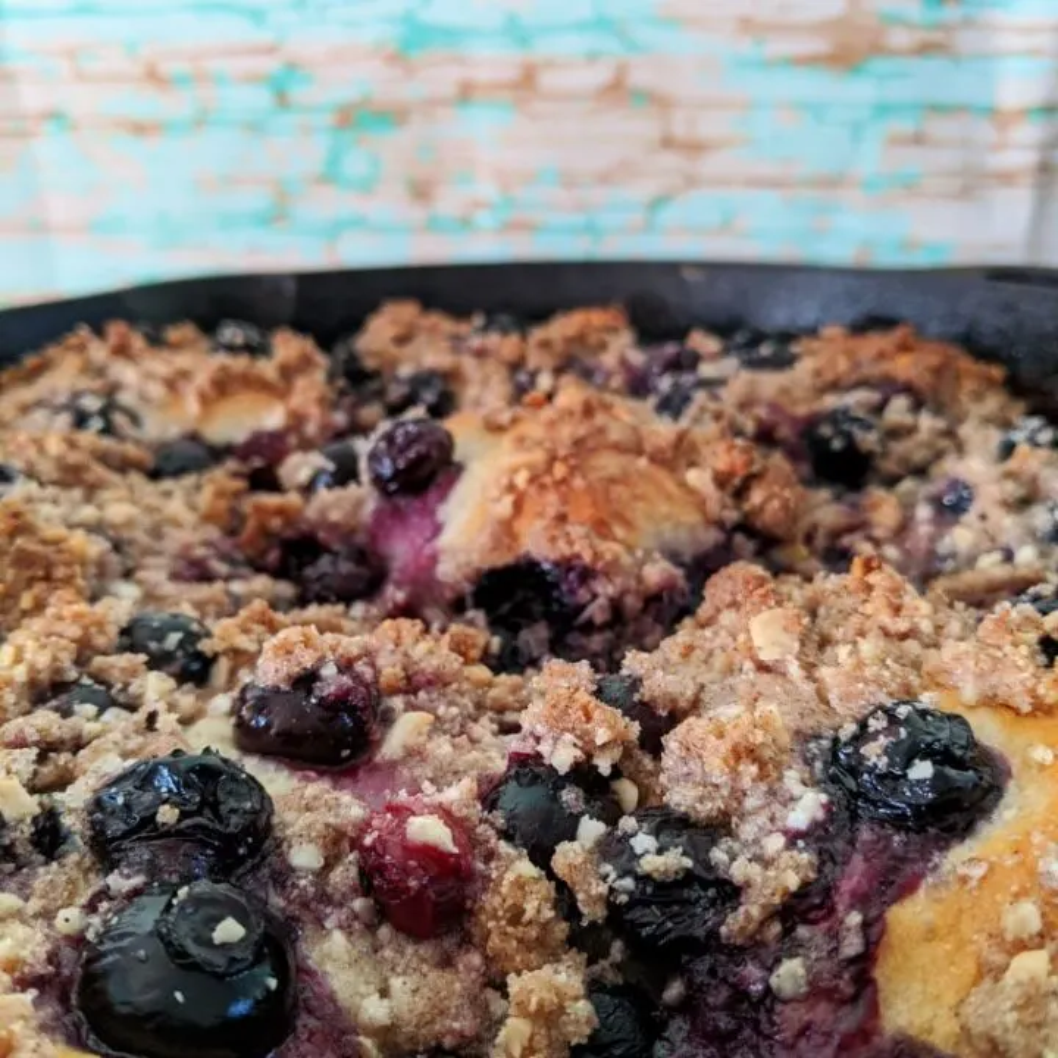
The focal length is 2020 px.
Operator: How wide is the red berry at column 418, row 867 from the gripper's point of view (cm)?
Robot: Roughly 0.9 cm.
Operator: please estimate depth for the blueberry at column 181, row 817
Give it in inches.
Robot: Roughly 6.1 in.
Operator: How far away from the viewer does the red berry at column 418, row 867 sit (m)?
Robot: Roughly 0.154 m.
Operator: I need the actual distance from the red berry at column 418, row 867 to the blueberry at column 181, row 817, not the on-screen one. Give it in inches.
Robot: Roughly 0.7 in.
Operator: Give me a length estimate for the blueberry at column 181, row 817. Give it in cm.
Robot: Roughly 1.4 cm.
